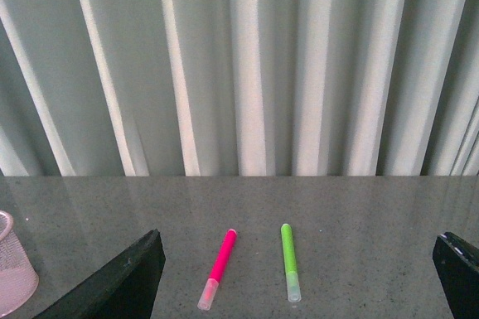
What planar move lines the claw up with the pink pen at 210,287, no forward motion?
7.7 centimeters to the left; 26.6 centimeters down
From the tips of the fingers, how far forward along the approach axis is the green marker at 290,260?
24.9 centimeters
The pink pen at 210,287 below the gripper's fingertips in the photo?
yes
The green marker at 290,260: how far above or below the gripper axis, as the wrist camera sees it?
26.5 centimeters down
